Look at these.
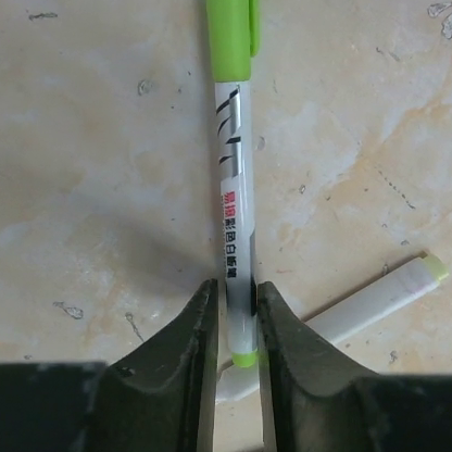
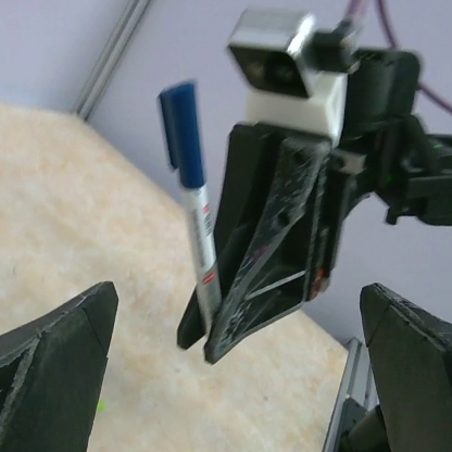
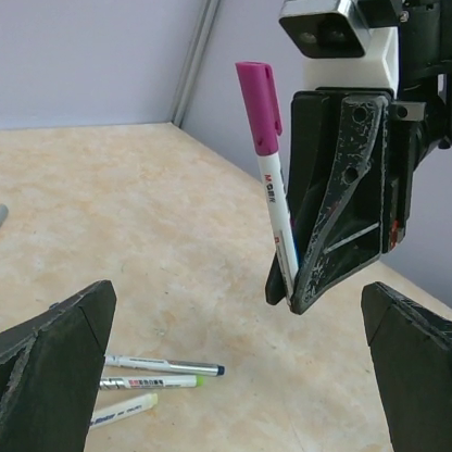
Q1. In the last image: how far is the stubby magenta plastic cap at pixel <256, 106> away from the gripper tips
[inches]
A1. About 3 inches.

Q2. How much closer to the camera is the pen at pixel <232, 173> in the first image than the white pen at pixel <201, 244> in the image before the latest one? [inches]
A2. 2 inches.

